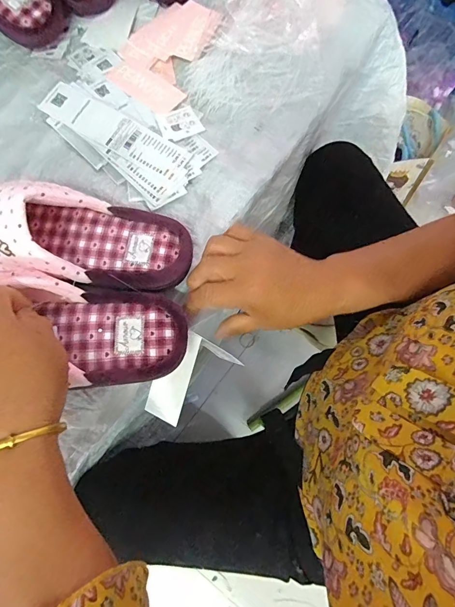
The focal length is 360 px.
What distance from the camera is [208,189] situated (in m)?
0.394

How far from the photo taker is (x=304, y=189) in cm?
53.9

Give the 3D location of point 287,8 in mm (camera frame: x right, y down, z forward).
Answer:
(74, -361, 437)

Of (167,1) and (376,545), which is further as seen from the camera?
(167,1)

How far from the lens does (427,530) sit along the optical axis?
0.177 m

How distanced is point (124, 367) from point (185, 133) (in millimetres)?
271

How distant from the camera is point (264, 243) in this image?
1.096 ft

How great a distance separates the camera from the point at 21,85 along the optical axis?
0.439 metres

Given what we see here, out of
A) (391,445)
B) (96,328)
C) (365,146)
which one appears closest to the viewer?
(391,445)

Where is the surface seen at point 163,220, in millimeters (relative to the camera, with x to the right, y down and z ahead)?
(-63, -83, 356)

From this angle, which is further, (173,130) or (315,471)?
(173,130)

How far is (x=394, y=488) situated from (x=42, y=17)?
58.5 centimetres

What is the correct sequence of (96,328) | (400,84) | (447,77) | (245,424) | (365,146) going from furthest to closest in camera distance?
(447,77), (245,424), (365,146), (400,84), (96,328)

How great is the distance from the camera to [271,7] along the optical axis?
437mm

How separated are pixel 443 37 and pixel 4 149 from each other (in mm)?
1124

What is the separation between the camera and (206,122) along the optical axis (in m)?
0.419

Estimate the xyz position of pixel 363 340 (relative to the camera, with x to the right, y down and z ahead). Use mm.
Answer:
(132, 36, 344)

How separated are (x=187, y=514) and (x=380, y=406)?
0.262 metres

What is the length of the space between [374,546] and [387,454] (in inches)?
2.09

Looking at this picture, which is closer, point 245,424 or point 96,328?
point 96,328

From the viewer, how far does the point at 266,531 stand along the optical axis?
1.317 feet

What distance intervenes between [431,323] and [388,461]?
0.103 m

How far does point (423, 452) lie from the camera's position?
218 millimetres
